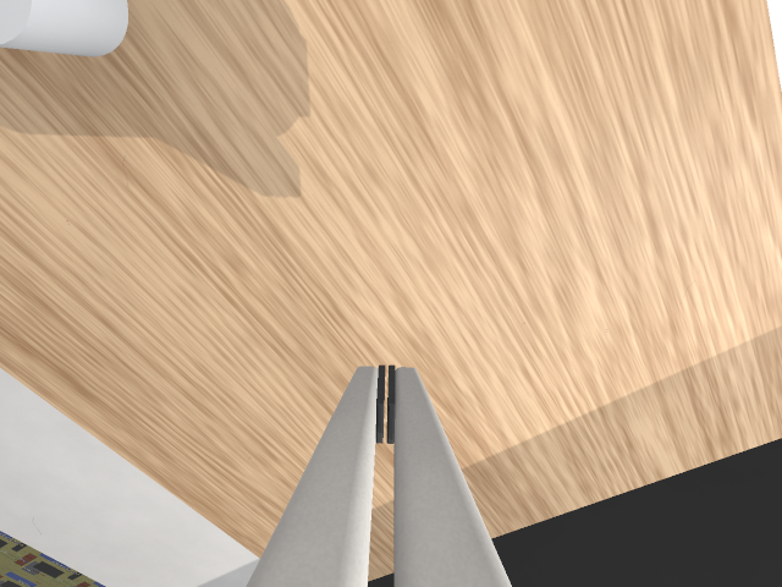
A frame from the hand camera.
1. how far in front of the tool tip is pixel [776, 11], along the approach
[mm]
88 millimetres
2. need the TCP aimed at pixel [776, 11], camera frame up or down?
Up
3. How far must I push the gripper forward so the fingertips line up with pixel [59, 410], in mm?
90 millimetres
4. Distance and direction, both horizontal and vertical, from the gripper's aim to pixel [59, 410], in mm?
202 millimetres left, 96 millimetres down
5. Along the approach vector, what's the offset from the TCP to pixel [766, 146], in mm?
88 millimetres
